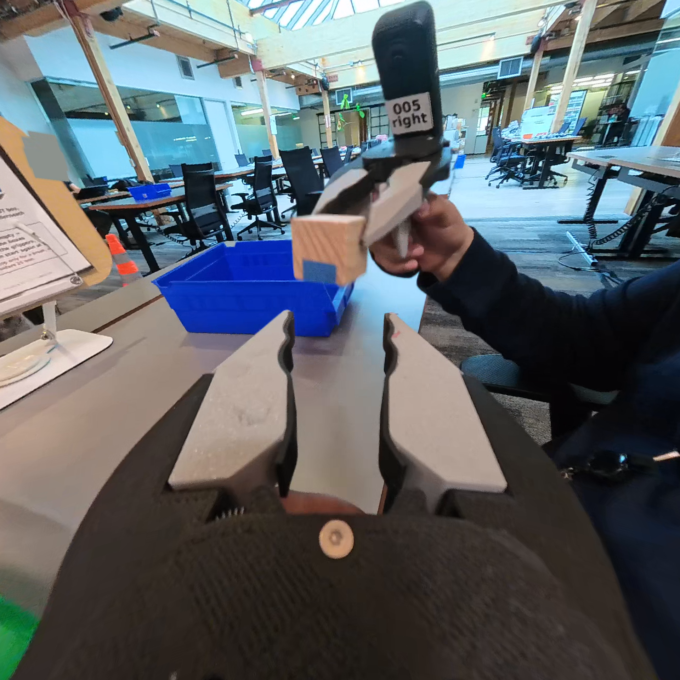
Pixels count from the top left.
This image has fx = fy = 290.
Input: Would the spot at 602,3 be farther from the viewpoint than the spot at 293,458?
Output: Yes
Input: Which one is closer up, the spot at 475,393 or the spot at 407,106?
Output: That's the spot at 475,393.
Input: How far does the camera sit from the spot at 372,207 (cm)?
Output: It's 18.7 centimeters away.
